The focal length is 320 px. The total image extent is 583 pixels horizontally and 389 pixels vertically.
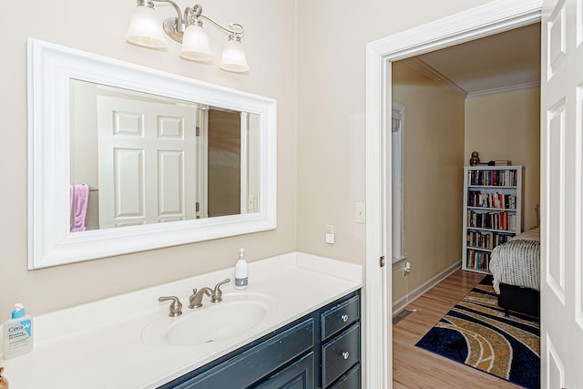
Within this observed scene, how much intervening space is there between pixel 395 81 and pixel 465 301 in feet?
8.23

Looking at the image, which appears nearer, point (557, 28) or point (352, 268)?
point (557, 28)

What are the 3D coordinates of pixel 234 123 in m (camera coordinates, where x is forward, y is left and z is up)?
(1.77, 0.31, 0.39)

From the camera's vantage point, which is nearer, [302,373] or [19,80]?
[19,80]

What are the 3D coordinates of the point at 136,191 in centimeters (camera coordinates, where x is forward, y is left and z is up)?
(141, 68, 1)

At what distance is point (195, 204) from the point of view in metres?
1.62

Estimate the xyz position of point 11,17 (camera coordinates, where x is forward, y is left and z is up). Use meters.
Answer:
(1.08, 0.94, 0.59)

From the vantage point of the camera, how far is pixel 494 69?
13.2 ft

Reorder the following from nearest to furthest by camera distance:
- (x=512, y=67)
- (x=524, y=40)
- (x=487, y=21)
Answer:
(x=487, y=21), (x=524, y=40), (x=512, y=67)

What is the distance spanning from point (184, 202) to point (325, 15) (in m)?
1.39

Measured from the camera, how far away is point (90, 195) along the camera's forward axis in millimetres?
1276

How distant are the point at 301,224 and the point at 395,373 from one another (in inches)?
50.7

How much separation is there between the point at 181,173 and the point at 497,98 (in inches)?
202

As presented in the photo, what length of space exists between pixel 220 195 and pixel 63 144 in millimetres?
738

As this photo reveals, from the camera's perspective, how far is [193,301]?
1472 mm

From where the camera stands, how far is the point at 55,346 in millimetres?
1139

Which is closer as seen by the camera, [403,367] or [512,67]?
[403,367]

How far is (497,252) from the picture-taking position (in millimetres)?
3217

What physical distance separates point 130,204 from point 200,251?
43 centimetres

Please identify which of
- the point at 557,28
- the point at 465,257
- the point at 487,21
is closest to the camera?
the point at 557,28

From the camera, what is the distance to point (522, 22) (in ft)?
4.32

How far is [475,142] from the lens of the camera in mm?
5121

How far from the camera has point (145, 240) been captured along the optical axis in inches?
55.7
